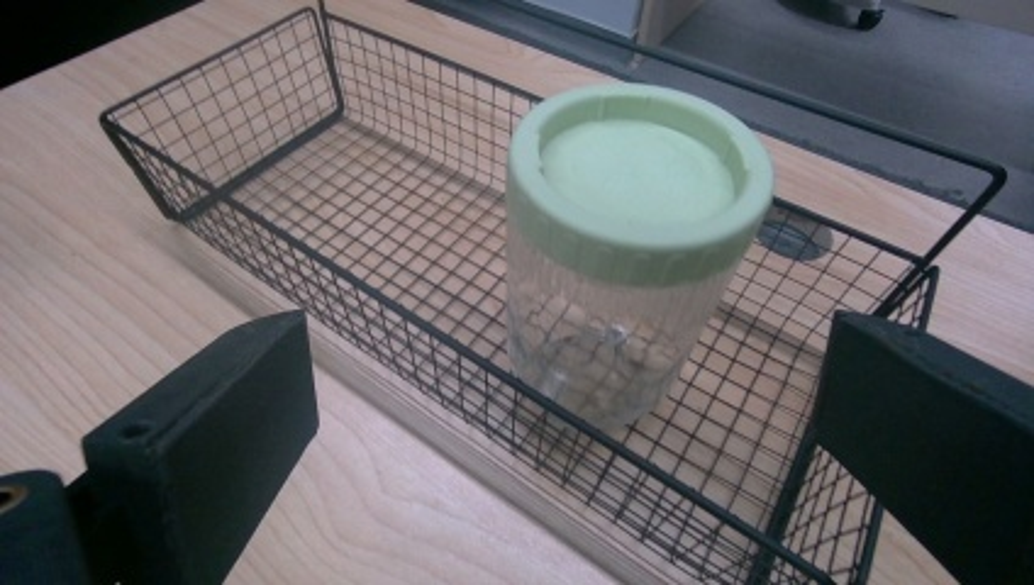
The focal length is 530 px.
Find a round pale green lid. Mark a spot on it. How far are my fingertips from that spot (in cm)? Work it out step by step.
Where the fingertips would meet: at (558, 323), depth ~ 11.2 cm
Round pale green lid: at (640, 169), depth ~ 16.9 cm
Forward = object depth - fingertip depth = 16.9 - 11.2 = 5.7 cm
Right of the fingertips ~ 3.1 cm
Down from the fingertips ~ -4.6 cm
Total distance = sqrt(forward**2 + right**2 + down**2) = sqrt(5.7**2 + 3.1**2 + (-4.6)**2) = 8.0 cm
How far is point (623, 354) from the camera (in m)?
0.174
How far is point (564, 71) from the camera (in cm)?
42.9
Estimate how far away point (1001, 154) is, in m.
1.311
